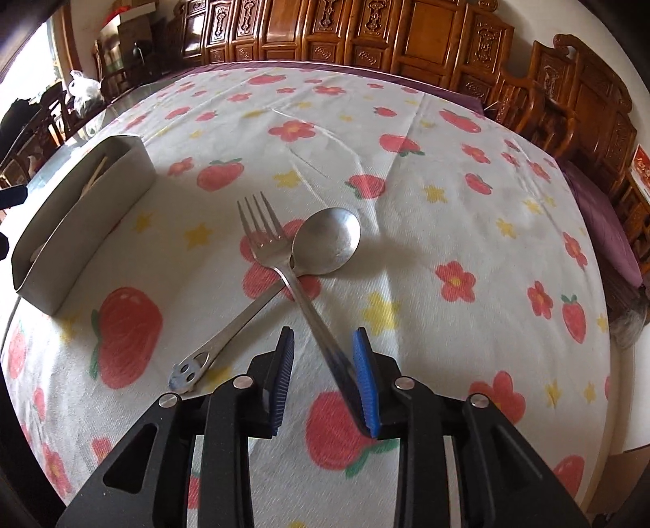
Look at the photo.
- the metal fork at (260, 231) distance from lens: 18.1 centimeters.
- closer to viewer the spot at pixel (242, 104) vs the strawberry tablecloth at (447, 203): The strawberry tablecloth at (447, 203).
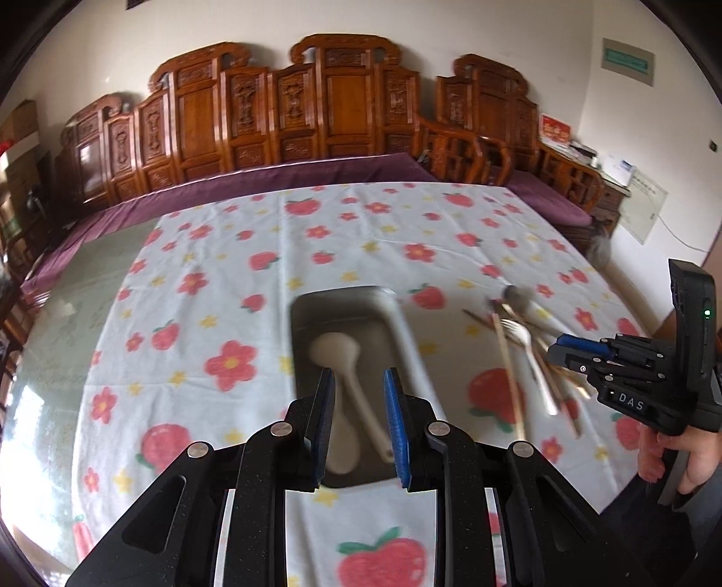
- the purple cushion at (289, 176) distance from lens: 97.1 centimeters.
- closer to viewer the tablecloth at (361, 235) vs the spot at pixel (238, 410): The spot at pixel (238, 410).
